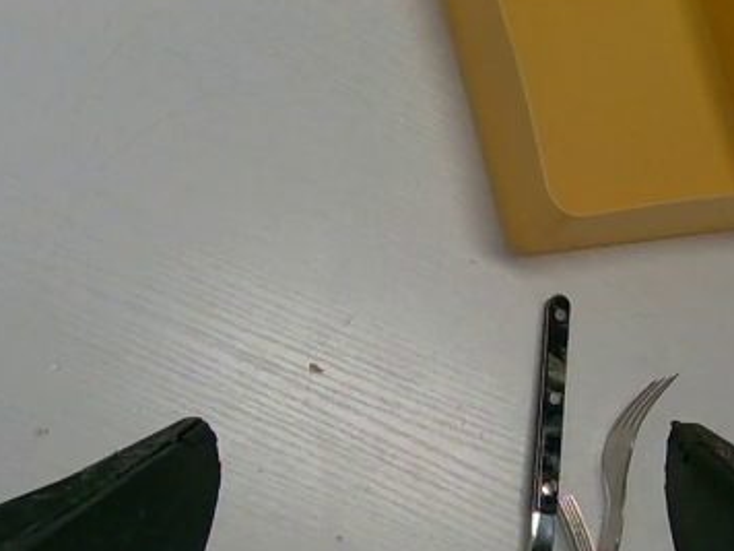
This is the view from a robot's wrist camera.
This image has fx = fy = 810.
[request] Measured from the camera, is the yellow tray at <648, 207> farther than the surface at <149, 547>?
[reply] Yes
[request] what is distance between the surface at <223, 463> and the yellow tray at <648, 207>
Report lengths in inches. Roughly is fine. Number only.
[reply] 9
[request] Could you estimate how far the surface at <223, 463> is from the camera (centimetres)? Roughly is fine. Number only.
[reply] 37
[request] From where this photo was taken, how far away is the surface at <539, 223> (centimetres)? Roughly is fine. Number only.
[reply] 40
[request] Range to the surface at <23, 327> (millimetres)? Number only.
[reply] 370
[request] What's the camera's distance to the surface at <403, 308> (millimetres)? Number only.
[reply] 408
